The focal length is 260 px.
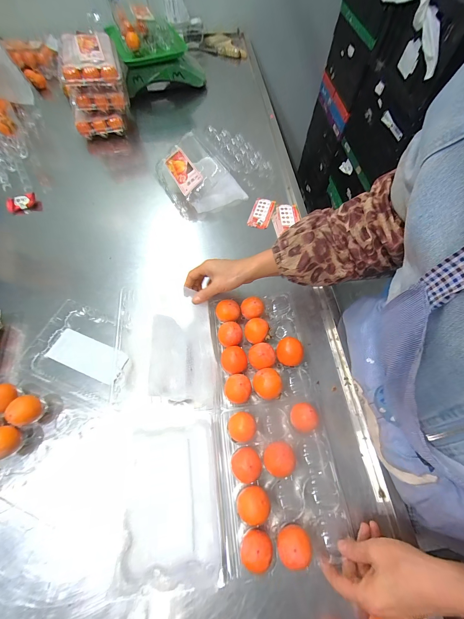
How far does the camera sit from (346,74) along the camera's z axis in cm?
105.6

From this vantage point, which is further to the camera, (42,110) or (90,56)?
(42,110)

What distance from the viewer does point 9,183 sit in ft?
2.16

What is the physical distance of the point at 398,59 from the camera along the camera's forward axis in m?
0.79

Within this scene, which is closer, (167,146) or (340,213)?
(340,213)

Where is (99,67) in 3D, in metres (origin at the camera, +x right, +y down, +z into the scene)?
(-0.316, -0.577, 0.611)

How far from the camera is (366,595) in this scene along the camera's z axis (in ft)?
0.86

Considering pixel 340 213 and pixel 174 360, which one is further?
pixel 174 360

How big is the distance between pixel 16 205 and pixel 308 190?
56.39 inches

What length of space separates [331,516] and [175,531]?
20.9 cm

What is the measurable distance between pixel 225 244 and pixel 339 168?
0.93 m

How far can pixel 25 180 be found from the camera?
708 mm

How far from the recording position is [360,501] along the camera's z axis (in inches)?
14.36

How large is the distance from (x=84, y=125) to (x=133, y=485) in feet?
2.83

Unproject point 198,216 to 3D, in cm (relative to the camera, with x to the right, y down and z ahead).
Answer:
(-8.2, -22.5, 62.1)

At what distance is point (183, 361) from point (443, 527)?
38.4 centimetres

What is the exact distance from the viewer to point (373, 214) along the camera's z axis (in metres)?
0.33

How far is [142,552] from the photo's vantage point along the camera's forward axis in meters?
0.33

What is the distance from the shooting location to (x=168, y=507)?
1.185ft

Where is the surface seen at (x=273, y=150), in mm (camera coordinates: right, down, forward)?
(149, -569, 917)

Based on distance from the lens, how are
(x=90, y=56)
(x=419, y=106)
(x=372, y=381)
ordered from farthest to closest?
(x=419, y=106), (x=90, y=56), (x=372, y=381)

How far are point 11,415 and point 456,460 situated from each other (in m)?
0.52

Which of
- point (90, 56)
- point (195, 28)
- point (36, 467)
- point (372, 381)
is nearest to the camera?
point (372, 381)
